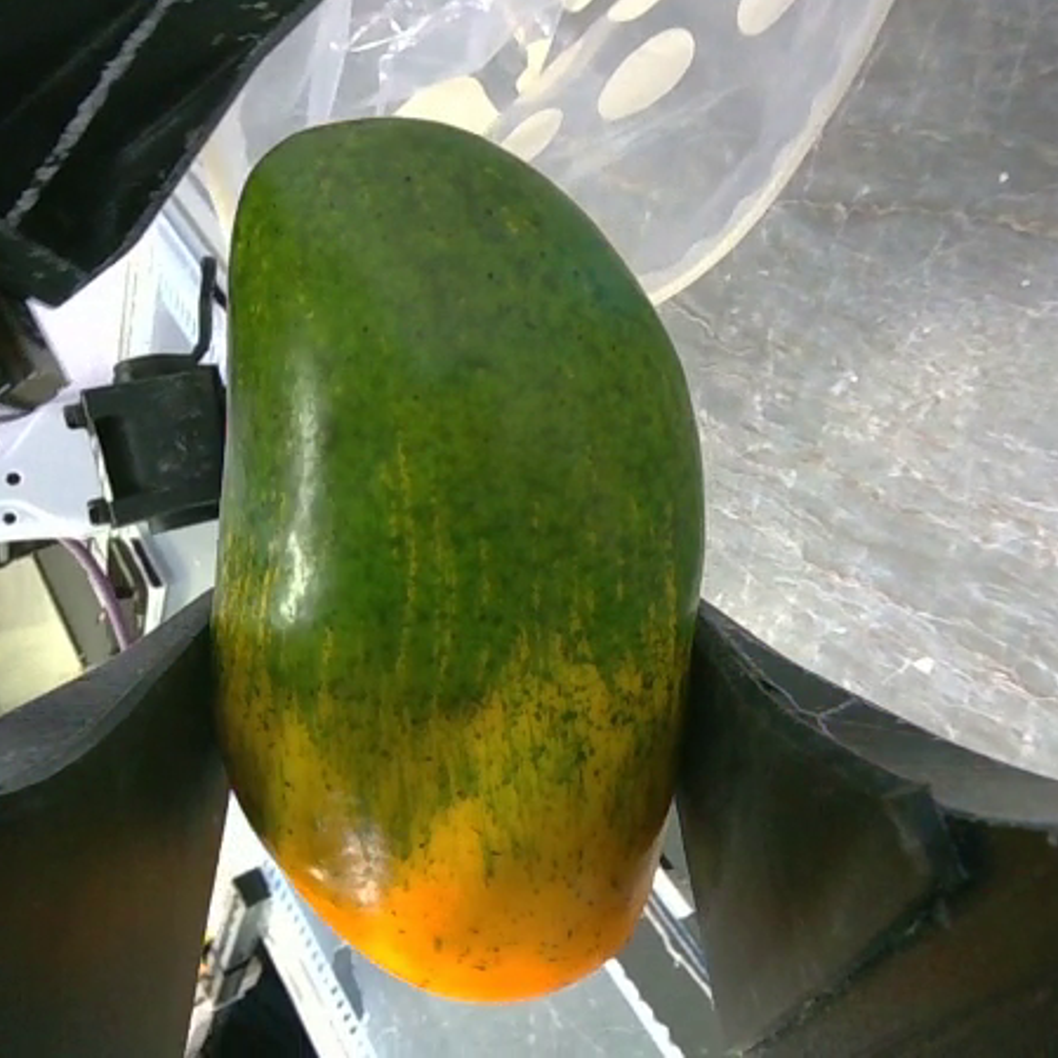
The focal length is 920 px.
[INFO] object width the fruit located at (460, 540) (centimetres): 5.9
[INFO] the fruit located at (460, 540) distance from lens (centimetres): 10.0
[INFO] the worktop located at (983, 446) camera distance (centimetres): 26.6
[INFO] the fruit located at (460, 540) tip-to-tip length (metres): 0.106
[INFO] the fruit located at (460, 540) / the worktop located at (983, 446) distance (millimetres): 226
